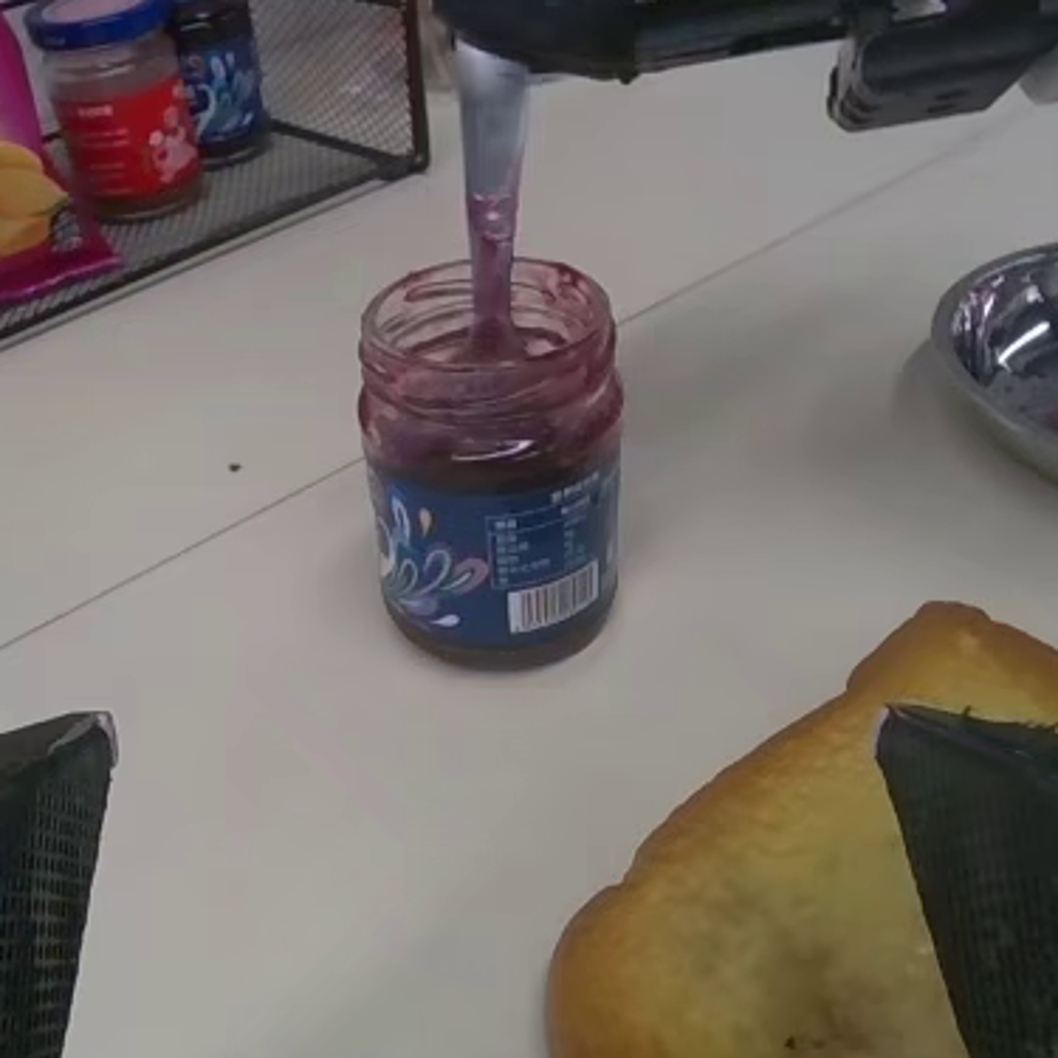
> teleop here, will the jam fit between the pads at 4 centimeters open? (Y/N)
N
> Report the longest visible dimension of the jam. (in centimetres)
7.5
> Find the depth of the spoon. (in centimetres)
22.4
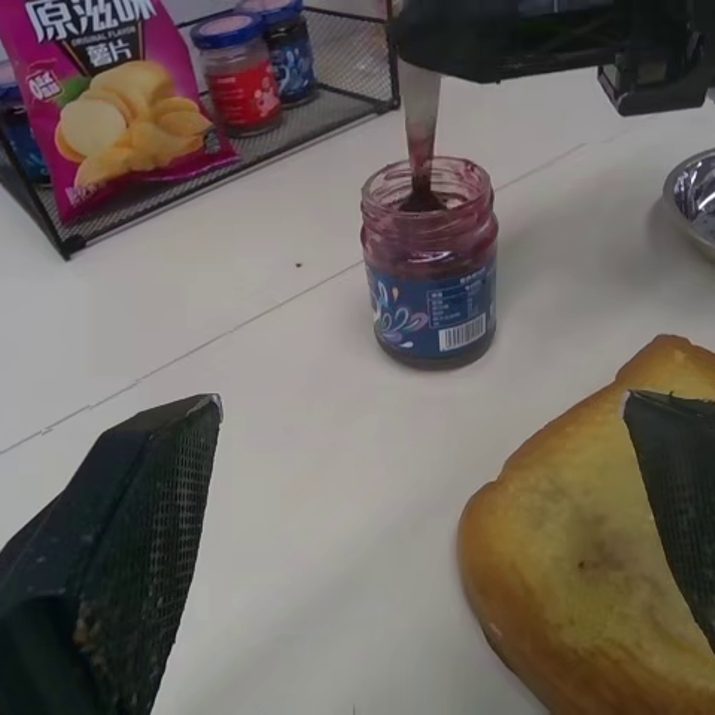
> Find the depth of the jam-smeared metal dish. (in centimetres)
33.5
